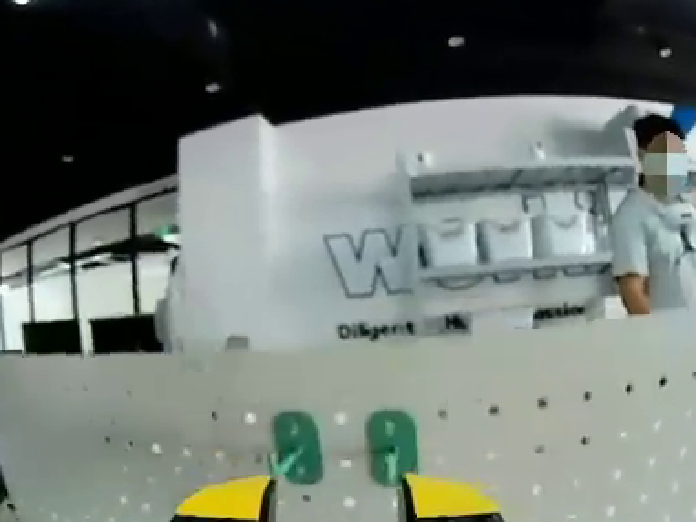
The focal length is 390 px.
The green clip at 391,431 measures 24 millimetres across.
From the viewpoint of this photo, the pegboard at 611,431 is 160 millimetres away.
